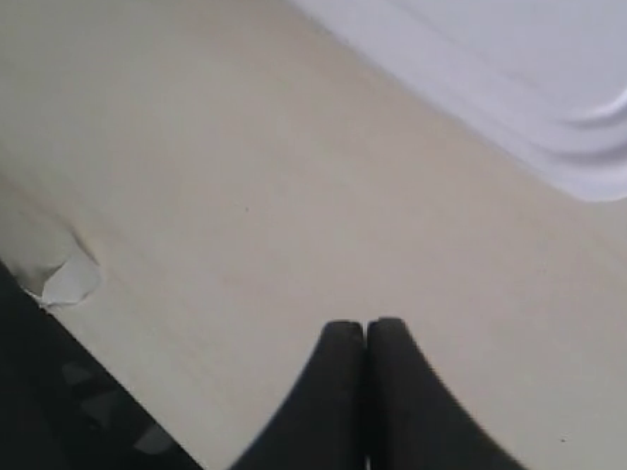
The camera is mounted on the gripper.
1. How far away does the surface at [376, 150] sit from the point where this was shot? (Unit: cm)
Roughly 23.6cm.
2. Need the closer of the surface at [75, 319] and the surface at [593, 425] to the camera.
The surface at [593, 425].
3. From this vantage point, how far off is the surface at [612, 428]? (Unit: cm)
Roughly 22.0cm.
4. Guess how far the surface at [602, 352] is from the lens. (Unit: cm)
Roughly 21.6cm.
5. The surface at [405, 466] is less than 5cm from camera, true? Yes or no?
No.
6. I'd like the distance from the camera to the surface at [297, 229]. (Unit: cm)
Roughly 25.7cm.
